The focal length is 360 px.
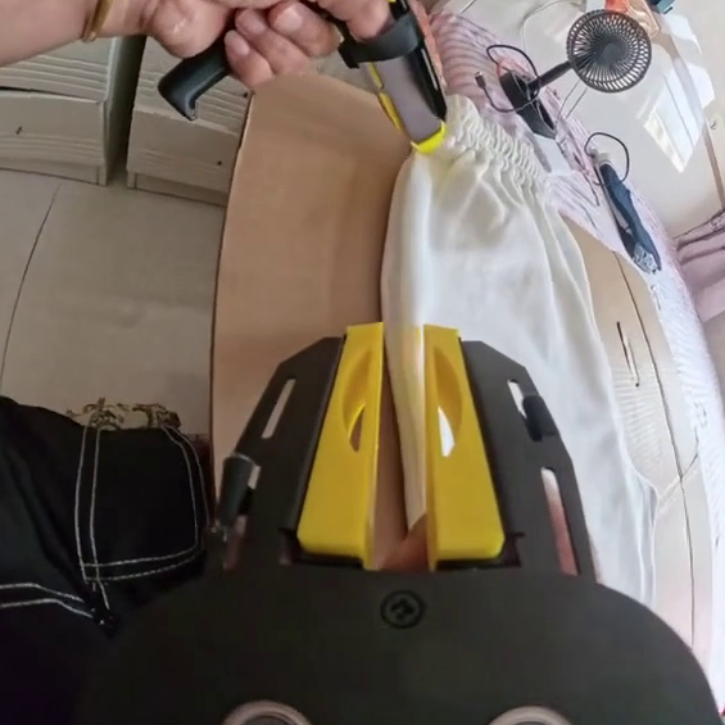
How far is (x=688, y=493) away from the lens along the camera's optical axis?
704mm

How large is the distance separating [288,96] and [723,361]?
11.110 feet

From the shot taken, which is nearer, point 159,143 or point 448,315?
point 448,315

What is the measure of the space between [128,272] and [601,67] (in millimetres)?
1494

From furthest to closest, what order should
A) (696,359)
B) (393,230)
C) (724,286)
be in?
(724,286), (696,359), (393,230)

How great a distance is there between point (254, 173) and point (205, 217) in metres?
0.98

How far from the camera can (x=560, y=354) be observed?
1.372 feet

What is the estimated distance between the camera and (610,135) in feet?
4.21

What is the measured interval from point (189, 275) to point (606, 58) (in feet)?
4.58

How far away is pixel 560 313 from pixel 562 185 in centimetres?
62.4

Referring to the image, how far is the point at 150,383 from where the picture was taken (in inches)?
35.19

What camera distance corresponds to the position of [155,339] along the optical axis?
93.4 cm

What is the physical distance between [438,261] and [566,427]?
257 mm

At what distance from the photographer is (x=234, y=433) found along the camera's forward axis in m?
0.23

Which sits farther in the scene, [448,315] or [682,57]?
[682,57]

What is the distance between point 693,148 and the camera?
133.9 centimetres

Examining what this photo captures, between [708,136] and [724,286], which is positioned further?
[724,286]

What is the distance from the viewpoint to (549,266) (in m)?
0.43

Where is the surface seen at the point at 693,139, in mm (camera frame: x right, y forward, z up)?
(1929, 1279, 1303)

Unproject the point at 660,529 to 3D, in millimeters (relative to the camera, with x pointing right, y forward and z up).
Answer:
(588, 531, -357)

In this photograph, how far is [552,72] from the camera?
0.77 meters

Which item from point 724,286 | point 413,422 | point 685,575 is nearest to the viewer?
point 413,422

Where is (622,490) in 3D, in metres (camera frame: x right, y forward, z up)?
(0.365, 0.415, -0.193)
